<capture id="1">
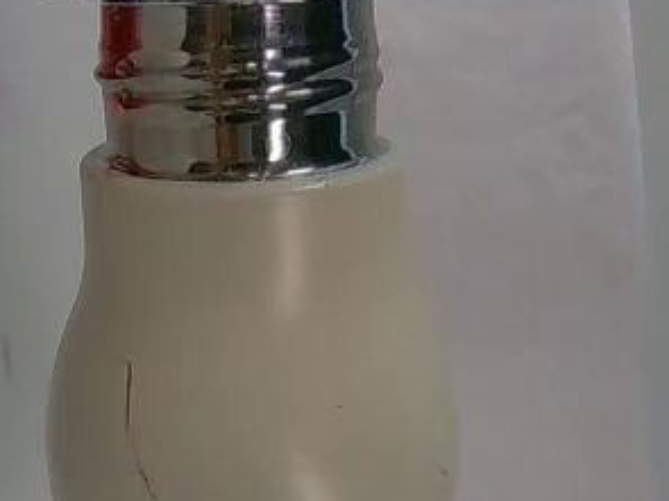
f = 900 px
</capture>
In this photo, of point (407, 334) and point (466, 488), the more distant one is point (466, 488).
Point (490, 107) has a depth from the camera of 0.573 m.
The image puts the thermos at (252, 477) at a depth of 0.118 m.
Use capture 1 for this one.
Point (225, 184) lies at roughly 0.113 m from the camera.
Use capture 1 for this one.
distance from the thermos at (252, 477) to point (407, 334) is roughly 0.030 m
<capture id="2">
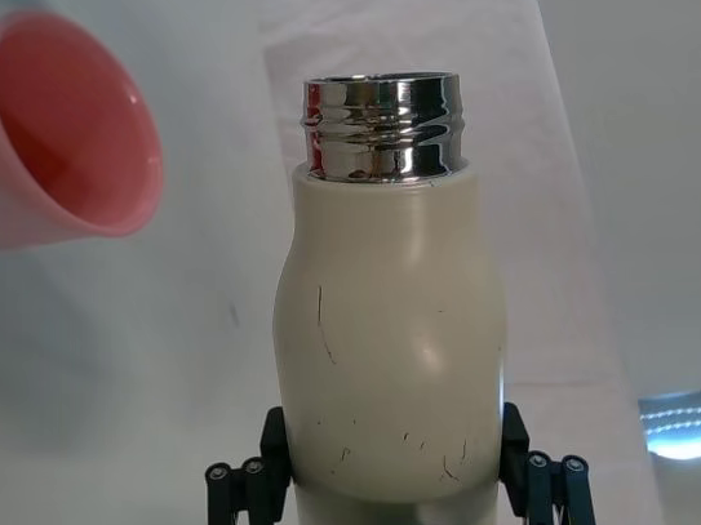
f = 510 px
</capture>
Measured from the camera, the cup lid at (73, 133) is 0.185 m away.
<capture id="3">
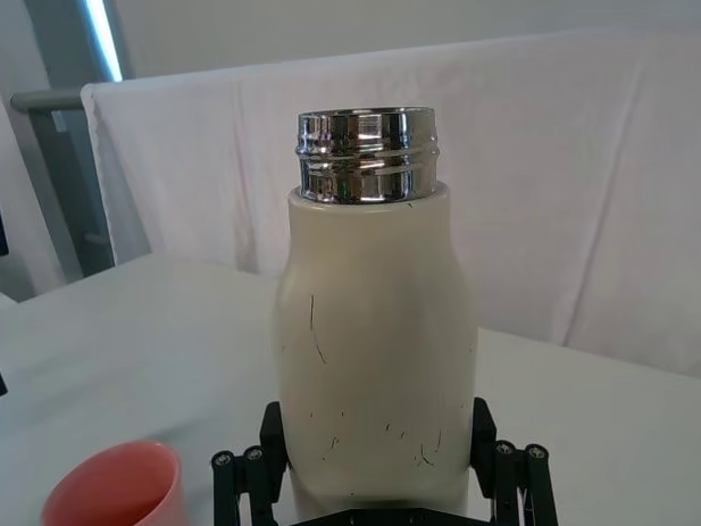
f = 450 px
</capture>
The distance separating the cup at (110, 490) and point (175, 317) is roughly 0.358 m.
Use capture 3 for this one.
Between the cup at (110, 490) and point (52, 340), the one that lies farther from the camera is point (52, 340).
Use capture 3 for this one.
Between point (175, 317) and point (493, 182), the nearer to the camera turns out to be point (493, 182).
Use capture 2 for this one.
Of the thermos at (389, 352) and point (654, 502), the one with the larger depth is point (654, 502).
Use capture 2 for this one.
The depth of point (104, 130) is 0.184 m.
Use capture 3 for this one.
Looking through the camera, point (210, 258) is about 0.869 m away.
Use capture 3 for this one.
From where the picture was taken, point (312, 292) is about 0.121 m away.
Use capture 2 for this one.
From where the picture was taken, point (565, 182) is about 0.535 m away.
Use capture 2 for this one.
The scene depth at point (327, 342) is 0.124 m.
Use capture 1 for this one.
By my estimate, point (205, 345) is 0.116 m from the camera.
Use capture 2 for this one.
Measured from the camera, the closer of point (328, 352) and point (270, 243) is point (328, 352).
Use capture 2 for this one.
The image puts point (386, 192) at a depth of 0.113 m.
